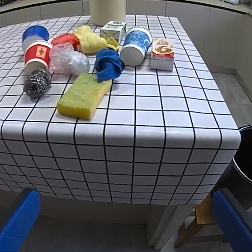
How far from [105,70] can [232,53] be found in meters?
2.106

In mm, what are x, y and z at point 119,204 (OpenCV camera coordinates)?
(-29, 352, 870)

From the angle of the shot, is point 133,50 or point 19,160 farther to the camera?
point 133,50

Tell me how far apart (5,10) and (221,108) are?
2272 mm

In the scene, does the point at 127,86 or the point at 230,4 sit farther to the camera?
the point at 230,4

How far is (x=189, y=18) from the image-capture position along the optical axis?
1723mm

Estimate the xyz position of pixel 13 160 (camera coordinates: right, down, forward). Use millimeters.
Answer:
(-222, 66, 357)

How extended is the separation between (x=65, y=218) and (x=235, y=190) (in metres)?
0.895

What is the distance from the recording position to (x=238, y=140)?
301mm

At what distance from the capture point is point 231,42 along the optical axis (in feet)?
6.084

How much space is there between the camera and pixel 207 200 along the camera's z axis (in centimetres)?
67.8

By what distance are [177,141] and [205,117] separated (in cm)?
7.3

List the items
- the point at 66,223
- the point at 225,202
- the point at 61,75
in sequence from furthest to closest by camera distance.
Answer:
the point at 66,223, the point at 61,75, the point at 225,202

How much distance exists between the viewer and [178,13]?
1704 millimetres

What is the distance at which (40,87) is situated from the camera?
1.163 ft

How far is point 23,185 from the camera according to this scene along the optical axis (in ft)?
1.435

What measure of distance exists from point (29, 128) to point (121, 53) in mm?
251

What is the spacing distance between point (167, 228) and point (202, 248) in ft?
1.525

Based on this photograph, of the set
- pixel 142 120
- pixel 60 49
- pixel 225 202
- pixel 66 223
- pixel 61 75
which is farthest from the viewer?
pixel 66 223

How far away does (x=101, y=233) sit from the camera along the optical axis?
98.5 centimetres

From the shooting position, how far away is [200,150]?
0.315 m

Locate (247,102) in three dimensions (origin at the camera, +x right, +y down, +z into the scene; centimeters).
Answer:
(121.3, -23.8, 177.8)
